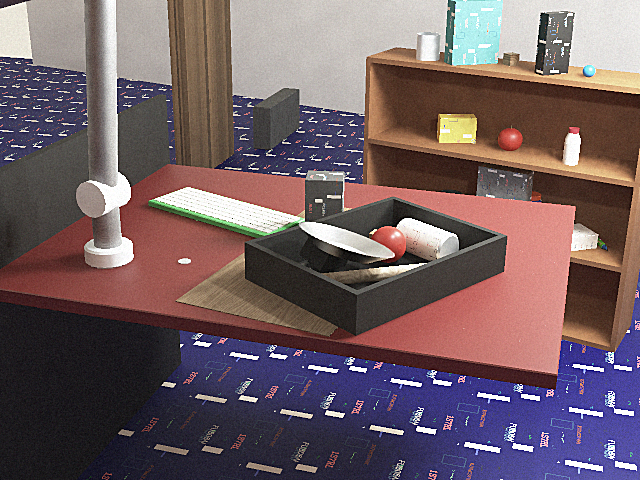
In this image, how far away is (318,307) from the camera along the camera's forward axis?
1.516 m

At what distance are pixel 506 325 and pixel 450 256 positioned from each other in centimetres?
16.4

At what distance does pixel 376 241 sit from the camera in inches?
67.01

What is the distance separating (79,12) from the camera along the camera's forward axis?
635.1 centimetres

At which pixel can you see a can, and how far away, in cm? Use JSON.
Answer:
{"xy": [427, 240], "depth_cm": 170.9}

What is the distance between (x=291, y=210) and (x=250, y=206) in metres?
0.097

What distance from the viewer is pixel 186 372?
2.538 meters

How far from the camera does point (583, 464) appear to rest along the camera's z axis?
84.68 inches

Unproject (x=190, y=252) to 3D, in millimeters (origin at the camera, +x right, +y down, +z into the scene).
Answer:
(-262, 25, 1786)

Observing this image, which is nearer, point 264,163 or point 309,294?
point 309,294

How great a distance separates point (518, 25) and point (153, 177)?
3073 millimetres

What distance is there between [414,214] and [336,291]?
0.426m

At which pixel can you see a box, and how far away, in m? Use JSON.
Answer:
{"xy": [323, 194], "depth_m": 1.819}

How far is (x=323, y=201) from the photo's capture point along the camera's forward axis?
71.82 inches

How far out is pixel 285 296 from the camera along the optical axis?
1581 millimetres

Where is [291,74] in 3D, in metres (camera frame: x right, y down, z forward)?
(-0.181, -1.048, 5.583)

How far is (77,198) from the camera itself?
1.676 metres

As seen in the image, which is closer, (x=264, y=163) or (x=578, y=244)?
(x=578, y=244)

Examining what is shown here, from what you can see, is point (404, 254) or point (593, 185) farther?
point (593, 185)
